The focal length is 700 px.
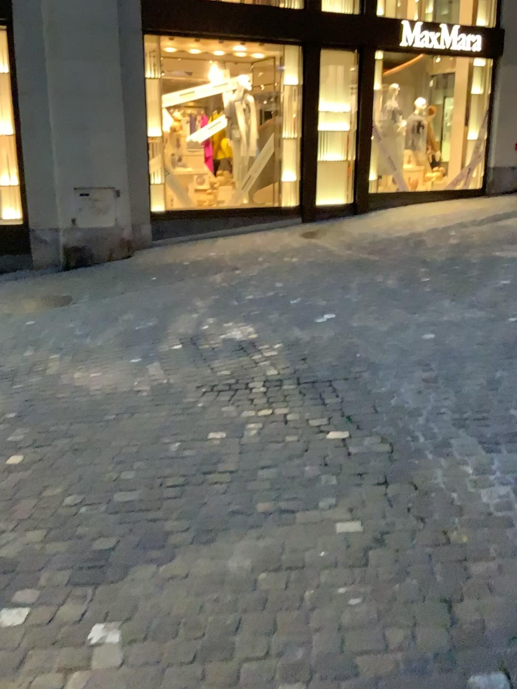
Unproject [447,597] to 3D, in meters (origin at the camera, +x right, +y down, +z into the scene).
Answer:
(0.57, 0.76, 2.09)

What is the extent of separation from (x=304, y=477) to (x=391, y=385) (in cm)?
128

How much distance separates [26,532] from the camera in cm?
268

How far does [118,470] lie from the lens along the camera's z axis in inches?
127

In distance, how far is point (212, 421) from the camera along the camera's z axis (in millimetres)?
3763

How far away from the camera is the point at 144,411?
4021mm

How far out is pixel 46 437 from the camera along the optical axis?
12.2ft

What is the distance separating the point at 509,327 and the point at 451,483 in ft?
8.18

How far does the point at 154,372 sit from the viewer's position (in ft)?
15.7

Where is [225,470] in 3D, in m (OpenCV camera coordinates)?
(-0.15, 0.56, 3.12)

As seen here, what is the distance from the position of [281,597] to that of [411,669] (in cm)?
48

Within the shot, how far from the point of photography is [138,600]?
2.19 meters

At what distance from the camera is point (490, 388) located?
386 cm

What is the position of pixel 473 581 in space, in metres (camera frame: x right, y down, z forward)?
(0.67, 0.73, 2.16)

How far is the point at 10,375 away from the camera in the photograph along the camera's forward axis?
4.98 m

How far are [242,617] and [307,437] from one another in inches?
55.8

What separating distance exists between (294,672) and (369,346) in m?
3.27
